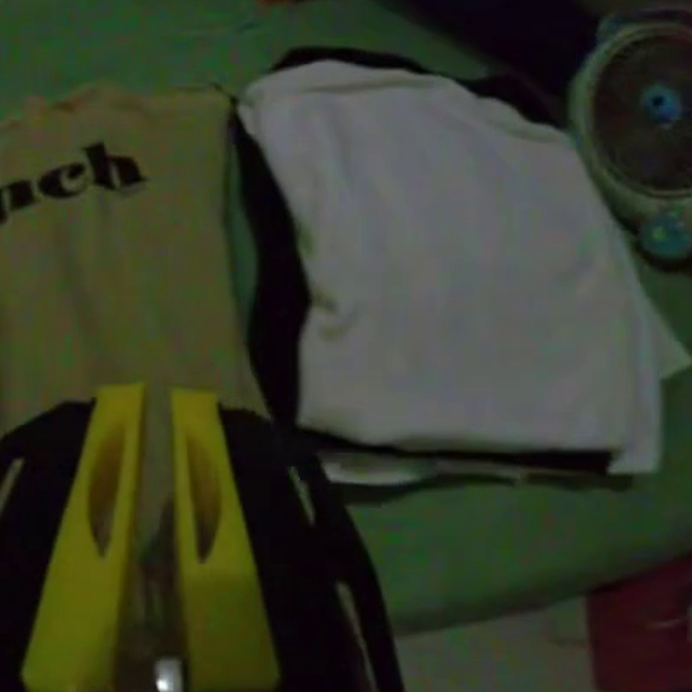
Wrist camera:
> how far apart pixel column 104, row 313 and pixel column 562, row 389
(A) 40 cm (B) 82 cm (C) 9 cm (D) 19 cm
(A)
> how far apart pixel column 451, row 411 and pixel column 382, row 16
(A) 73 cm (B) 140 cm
(B)
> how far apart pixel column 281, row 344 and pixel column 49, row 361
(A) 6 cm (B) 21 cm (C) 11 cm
(B)
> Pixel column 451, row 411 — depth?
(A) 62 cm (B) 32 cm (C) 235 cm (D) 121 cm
(B)
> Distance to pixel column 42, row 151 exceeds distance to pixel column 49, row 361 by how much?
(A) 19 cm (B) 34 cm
(A)
